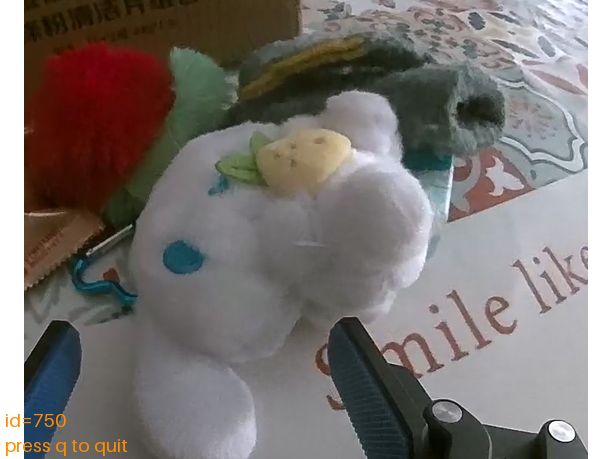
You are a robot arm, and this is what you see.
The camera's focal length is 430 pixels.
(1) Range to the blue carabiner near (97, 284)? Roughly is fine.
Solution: 152 millimetres
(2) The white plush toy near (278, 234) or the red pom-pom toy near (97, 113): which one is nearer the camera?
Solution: the white plush toy
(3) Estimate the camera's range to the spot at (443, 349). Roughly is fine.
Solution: 149 millimetres
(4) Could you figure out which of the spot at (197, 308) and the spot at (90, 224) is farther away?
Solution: the spot at (90, 224)
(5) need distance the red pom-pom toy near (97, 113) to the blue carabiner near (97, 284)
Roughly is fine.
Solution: 66 millimetres
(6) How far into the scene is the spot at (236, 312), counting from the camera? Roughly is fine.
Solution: 111 millimetres
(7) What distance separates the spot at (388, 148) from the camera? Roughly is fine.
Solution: 125 millimetres
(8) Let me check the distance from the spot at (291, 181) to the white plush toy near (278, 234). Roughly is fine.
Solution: 14 millimetres
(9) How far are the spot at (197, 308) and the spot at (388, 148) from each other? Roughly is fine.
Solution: 70 millimetres
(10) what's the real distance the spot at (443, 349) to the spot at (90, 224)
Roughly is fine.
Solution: 146 millimetres
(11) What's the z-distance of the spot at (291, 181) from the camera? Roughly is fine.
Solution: 112 millimetres
